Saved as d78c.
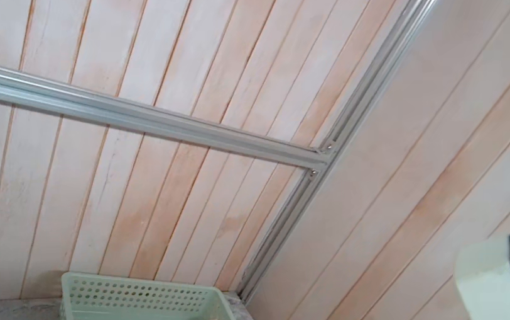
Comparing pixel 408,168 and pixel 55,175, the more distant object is pixel 408,168.
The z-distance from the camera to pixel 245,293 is 1068 mm.
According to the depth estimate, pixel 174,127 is 719 mm from the camera.
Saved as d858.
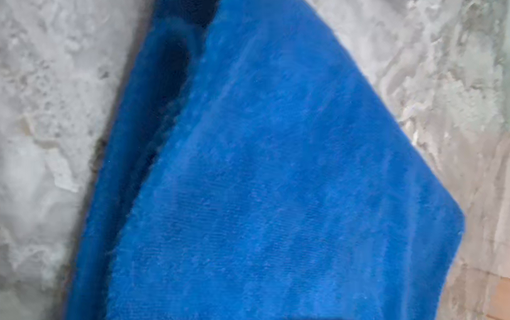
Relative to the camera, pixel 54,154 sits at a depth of 102 mm.
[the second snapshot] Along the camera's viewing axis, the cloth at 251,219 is 153 mm out.
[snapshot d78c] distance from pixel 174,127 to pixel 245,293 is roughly 522 mm
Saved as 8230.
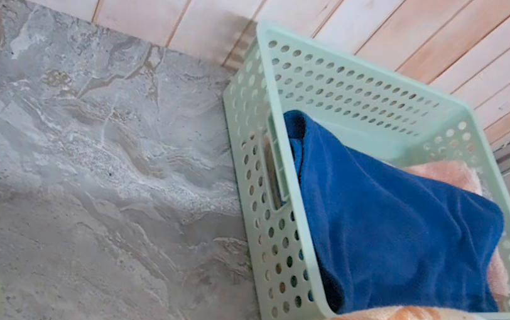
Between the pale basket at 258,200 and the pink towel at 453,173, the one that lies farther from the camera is the pink towel.
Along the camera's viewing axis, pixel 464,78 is 628 mm out.
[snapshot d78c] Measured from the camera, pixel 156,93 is 686 mm away.
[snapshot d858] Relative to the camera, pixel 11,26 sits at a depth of 93 mm.
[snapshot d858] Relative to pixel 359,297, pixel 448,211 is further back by 93 mm.
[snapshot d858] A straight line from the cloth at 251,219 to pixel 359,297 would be 109 mm long.
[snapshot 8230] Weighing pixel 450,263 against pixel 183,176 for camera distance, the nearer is pixel 183,176.
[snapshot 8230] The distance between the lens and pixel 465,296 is 439 mm.
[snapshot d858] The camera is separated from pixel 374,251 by 239 mm.
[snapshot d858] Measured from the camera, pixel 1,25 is 91 mm away.
